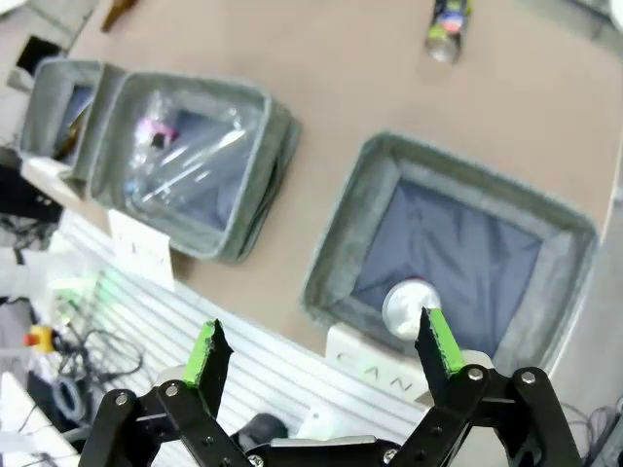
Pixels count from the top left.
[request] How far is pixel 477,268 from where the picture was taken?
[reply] approximately 35.3 cm
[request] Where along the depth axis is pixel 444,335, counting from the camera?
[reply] approximately 11.8 cm
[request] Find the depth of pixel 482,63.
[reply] approximately 35.3 cm
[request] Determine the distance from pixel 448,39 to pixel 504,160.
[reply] approximately 16.4 cm
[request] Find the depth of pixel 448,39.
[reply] approximately 36.0 cm
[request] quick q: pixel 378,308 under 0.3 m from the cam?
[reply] no
